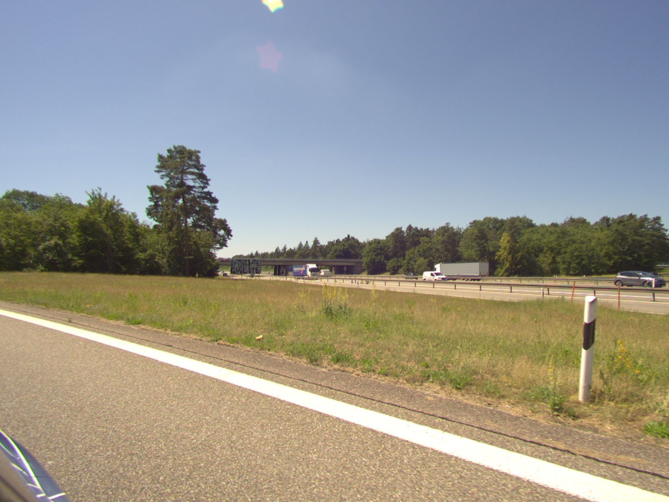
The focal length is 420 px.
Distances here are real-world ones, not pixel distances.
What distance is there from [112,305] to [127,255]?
4476cm

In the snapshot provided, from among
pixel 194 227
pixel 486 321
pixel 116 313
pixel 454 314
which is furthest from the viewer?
pixel 194 227

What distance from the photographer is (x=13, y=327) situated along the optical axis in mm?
8682

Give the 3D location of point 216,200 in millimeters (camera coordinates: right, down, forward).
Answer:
(-15594, -6533, 56746)

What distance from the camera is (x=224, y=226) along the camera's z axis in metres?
70.8

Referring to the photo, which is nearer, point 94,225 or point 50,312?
point 50,312

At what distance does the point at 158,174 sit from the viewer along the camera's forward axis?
184 feet

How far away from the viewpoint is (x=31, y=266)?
4821cm

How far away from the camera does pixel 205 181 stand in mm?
56106

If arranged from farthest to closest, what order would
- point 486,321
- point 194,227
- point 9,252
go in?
point 194,227 → point 9,252 → point 486,321

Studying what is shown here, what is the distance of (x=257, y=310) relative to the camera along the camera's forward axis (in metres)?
10.5

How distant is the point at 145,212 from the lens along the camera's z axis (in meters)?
61.6

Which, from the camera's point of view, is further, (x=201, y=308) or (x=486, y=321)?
(x=201, y=308)

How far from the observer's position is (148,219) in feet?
200

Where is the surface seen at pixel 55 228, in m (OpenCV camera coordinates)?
(-32.53, -2.53, 50.71)

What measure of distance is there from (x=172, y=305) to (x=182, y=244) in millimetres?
49405

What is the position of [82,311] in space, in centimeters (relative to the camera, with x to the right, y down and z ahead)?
(-661, 154, 1138)

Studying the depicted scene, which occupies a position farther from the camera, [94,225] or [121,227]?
[121,227]

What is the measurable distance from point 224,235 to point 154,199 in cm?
1316

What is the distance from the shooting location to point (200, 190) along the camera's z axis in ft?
191

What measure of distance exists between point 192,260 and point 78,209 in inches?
600

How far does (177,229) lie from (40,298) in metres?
41.7

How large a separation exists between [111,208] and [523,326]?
2159 inches
